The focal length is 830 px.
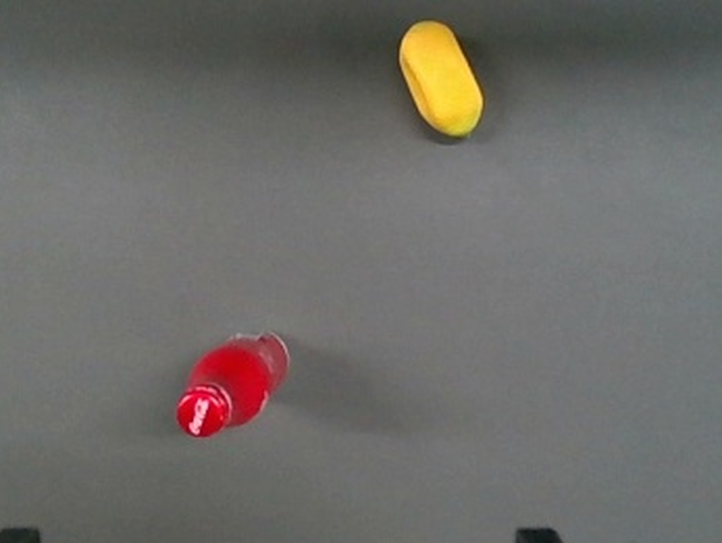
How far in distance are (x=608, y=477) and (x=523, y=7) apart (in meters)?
0.362

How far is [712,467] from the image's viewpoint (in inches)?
25.14

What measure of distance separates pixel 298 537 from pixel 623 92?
422 millimetres

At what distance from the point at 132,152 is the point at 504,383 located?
339 mm

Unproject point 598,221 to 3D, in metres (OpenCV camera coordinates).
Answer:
(0.177, -0.038, 0.627)

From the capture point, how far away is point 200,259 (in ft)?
2.098

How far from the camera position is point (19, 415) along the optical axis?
0.653 metres

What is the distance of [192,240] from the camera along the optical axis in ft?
2.097

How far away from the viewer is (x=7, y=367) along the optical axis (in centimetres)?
65.0

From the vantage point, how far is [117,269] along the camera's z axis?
2.106 feet

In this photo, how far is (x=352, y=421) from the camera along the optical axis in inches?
25.31

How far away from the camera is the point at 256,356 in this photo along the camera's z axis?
1.823 feet

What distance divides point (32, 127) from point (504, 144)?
368 millimetres

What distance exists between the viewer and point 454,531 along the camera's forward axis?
648mm

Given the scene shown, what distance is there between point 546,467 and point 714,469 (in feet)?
0.407

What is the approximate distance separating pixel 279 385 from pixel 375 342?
8.2cm

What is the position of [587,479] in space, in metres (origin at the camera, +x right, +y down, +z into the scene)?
(0.172, 0.159, 0.641)

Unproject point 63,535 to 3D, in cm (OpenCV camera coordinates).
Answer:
(-24.3, 21.6, 66.7)
